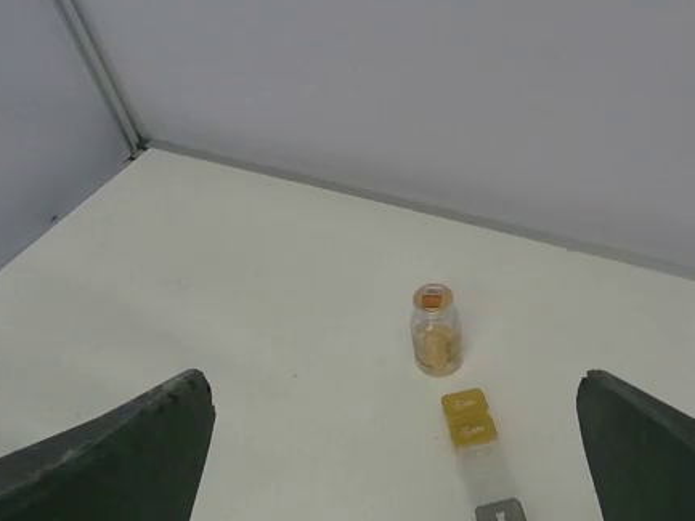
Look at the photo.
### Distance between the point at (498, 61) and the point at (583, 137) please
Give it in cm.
12.1 centimetres

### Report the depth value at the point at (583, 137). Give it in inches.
26.0 inches

